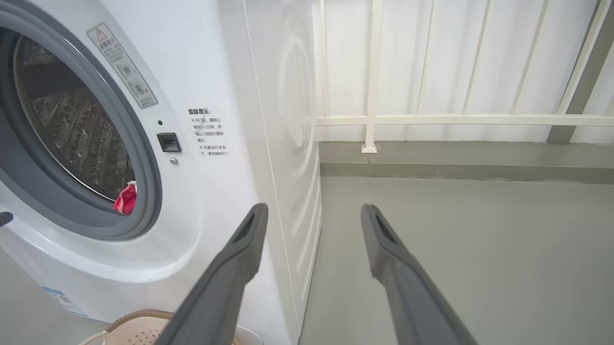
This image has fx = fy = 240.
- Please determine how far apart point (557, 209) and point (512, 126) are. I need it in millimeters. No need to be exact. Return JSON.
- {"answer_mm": 431}
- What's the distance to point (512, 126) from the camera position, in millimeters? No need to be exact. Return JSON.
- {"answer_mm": 1010}
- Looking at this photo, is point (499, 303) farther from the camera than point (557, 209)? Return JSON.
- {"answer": false}
